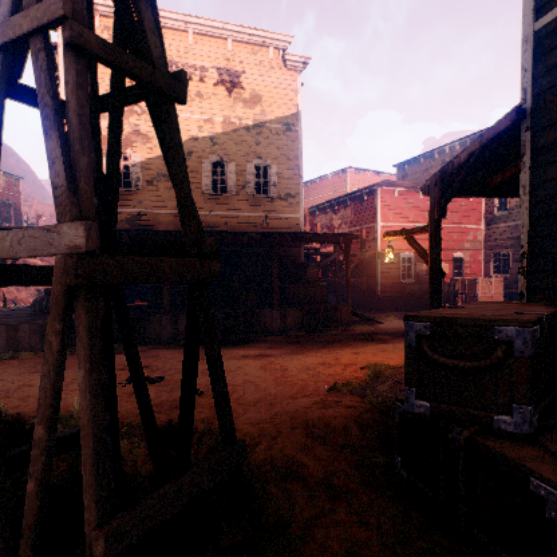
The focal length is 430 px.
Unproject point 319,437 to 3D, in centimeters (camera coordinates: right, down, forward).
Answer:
(48, 188, 490)

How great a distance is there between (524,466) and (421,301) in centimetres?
2124

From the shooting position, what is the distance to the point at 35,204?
66.4 m

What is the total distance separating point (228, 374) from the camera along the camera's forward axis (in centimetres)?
941

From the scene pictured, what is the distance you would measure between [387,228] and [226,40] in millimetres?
12540

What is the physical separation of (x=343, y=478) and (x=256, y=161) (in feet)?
56.3

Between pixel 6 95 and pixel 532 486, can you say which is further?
pixel 6 95

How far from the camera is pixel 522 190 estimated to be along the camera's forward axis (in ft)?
18.5

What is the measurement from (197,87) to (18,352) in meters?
12.8

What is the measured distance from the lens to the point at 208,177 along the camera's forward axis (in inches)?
740

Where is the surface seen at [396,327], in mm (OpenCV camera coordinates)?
(4719, 2011, 17048)

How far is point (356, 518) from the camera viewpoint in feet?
11.9

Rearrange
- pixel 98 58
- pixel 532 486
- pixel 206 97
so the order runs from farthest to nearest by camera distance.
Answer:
1. pixel 206 97
2. pixel 98 58
3. pixel 532 486

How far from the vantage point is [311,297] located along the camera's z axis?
59.9ft

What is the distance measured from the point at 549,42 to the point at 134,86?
4810 millimetres

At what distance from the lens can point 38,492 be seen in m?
2.60

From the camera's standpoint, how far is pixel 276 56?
20189mm

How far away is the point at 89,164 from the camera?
2.76m

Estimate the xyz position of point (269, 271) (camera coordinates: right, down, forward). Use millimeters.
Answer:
(-409, -263, 19928)

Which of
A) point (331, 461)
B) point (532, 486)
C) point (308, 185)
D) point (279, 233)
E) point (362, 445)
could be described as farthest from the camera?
point (308, 185)

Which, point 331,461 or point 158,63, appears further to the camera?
point 331,461

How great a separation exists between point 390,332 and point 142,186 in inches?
450

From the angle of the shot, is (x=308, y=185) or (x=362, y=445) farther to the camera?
(x=308, y=185)
